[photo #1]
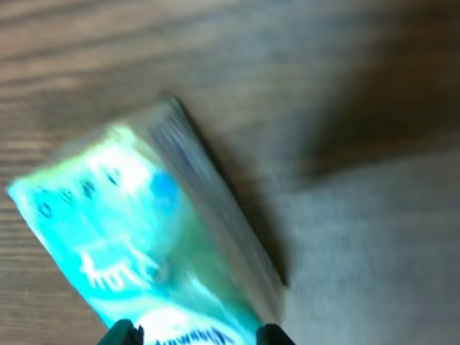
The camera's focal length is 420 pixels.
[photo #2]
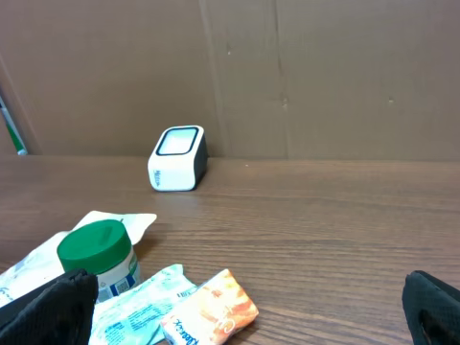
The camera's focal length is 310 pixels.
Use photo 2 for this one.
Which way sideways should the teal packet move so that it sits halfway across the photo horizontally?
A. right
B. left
A. right
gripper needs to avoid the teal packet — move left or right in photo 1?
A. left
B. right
B. right
